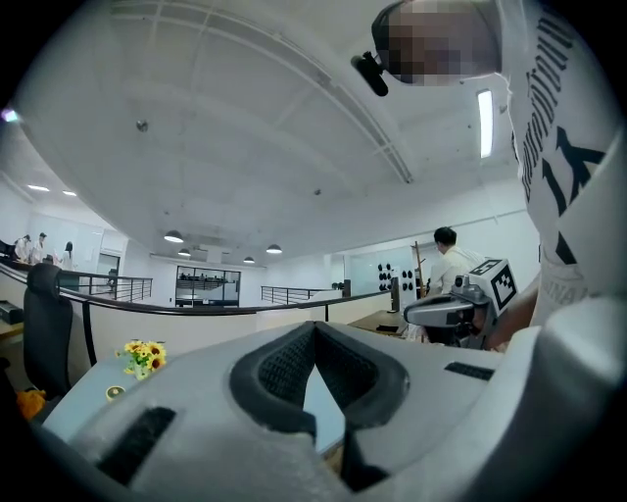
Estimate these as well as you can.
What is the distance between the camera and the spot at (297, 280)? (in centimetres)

587.4

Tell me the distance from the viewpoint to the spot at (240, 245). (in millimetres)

6547

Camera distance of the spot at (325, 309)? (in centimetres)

139.0

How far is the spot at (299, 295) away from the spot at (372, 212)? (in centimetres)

407.9

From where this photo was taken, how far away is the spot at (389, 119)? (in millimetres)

1554

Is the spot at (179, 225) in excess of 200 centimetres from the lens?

yes

